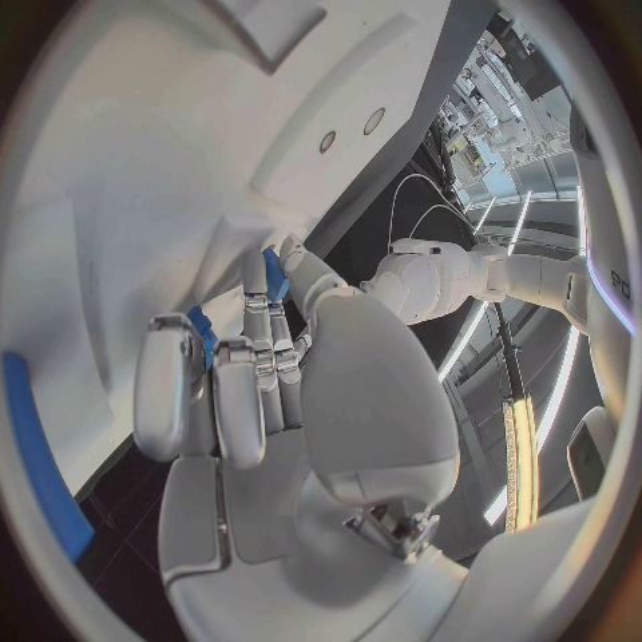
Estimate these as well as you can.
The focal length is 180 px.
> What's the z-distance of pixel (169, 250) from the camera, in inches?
Looks like 2.3 in.
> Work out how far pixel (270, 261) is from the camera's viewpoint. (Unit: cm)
Approximately 12.4 cm.
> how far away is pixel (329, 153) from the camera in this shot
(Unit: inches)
Depth: 3.7 in.
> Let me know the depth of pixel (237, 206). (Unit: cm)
About 8.0 cm from the camera.
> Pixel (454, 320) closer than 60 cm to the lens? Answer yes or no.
No.
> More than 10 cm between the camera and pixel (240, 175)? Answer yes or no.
No.
